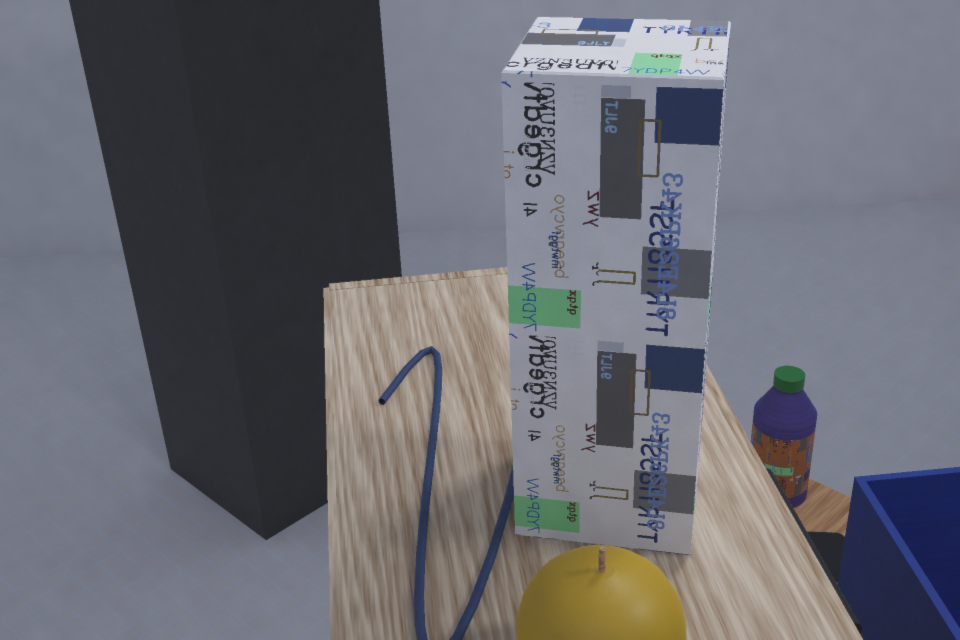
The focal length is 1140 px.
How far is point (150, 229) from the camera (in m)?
2.336
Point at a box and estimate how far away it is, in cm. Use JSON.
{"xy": [611, 272], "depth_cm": 43.1}
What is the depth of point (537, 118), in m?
0.407
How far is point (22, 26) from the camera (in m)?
3.458
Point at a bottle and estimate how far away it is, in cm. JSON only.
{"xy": [786, 432], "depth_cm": 112.9}
